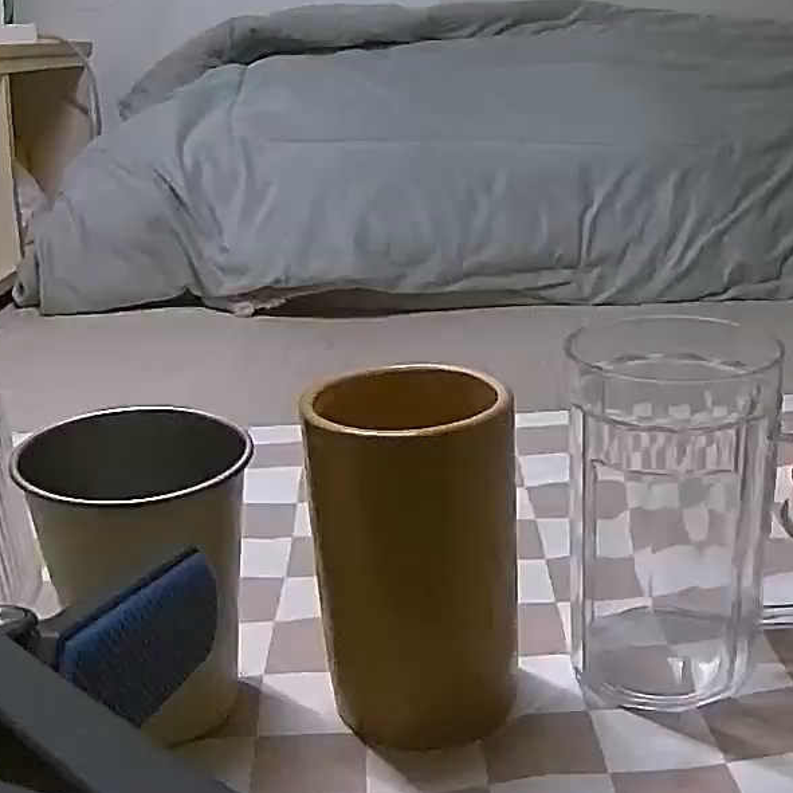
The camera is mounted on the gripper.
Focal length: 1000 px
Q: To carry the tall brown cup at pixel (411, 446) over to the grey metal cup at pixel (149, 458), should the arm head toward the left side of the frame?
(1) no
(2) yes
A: (2)
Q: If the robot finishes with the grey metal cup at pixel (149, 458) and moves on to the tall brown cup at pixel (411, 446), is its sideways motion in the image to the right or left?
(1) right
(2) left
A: (1)
